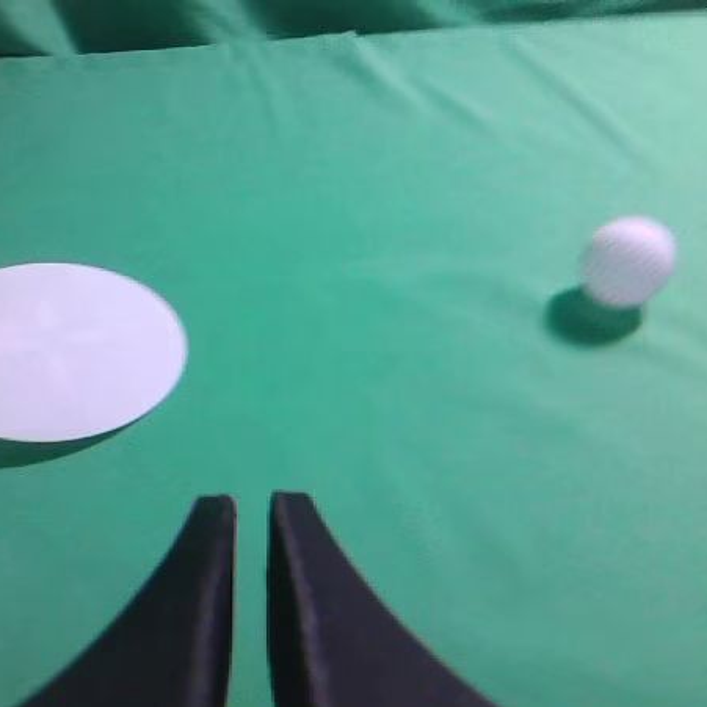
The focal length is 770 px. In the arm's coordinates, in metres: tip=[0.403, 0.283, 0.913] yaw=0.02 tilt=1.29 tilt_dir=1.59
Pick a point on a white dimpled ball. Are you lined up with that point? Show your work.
White dimpled ball: at (629, 259)
Spot straight below the gripper: below the picture
Offset right in the picture ~ 0.175 m
Offset up in the picture ~ 0.234 m
Picture right, in the arm's axes = (cos(yaw), sin(yaw)) = (cos(0.02), sin(0.02)) = (1.000, 0.020)
Picture up, in the arm's axes = (-sin(yaw), cos(yaw)) = (-0.020, 1.000)
Move = offset right * picture right + offset up * picture up = 0.175 * (1.000, 0.020) + 0.234 * (-0.020, 1.000) = (0.170, 0.238) m
New position = tip + move = (0.403, 0.283) + (0.170, 0.238) = (0.573, 0.521) m
Length of the move = sqrt(0.170**2 + 0.238**2) = 0.292 m
Lined up (within 0.02 m)? 0.292 >= 0.02, so no
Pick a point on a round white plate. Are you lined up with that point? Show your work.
Round white plate: at (30, 351)
Spot straight below the gripper: below the picture
Offset right in the picture ~ -0.096 m
Offset up in the picture ~ 0.194 m
Picture right, in the arm's axes = (cos(yaw), sin(yaw)) = (cos(0.02), sin(0.02)) = (1.000, 0.020)
Picture up, in the arm's axes = (-sin(yaw), cos(yaw)) = (-0.020, 1.000)
Move = offset right * picture right + offset up * picture up = -0.096 * (1.000, 0.020) + 0.194 * (-0.020, 1.000) = (-0.100, 0.192) m
New position = tip + move = (0.403, 0.283) + (-0.100, 0.192) = (0.303, 0.475) m
Length of the move = sqrt((-0.100)**2 + 0.192**2) = 0.216 m
Lined up (within 0.02 m)? 0.216 >= 0.02, so no
